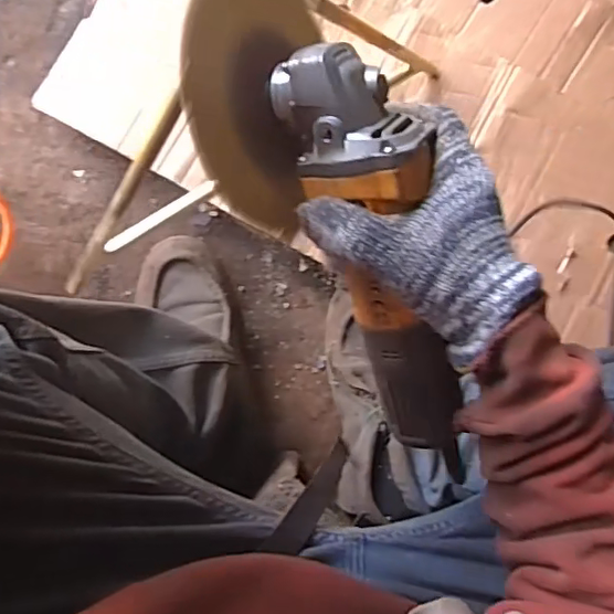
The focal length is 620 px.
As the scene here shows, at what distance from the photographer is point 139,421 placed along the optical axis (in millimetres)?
537

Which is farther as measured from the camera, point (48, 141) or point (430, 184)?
point (48, 141)

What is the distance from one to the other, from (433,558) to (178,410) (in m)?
0.27

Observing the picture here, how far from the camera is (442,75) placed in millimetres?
726

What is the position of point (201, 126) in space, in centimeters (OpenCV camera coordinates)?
(-5.2, -9.2, 31.1)

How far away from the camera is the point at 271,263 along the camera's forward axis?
77.3 cm

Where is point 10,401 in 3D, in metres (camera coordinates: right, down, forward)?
(-0.167, 0.052, 0.373)

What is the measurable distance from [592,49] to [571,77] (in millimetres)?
46

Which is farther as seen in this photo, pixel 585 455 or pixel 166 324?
pixel 166 324

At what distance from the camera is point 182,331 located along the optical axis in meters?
0.63

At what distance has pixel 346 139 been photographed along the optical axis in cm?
32.2

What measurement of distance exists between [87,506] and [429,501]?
343 mm

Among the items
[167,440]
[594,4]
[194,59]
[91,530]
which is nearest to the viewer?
[194,59]

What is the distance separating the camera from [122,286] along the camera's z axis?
78.3 centimetres

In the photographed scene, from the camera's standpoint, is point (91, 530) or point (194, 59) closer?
point (194, 59)

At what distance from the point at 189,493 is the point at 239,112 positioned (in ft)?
0.84

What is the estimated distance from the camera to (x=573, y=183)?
2.392 ft

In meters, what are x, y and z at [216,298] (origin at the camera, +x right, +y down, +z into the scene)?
(-0.102, -0.012, 0.728)

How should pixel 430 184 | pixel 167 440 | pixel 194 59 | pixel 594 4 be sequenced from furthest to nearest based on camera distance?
pixel 594 4, pixel 167 440, pixel 430 184, pixel 194 59

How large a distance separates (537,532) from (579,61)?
0.61 meters

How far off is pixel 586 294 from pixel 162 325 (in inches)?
19.45

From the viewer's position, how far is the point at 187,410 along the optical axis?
618mm

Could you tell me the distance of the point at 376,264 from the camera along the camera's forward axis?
322mm
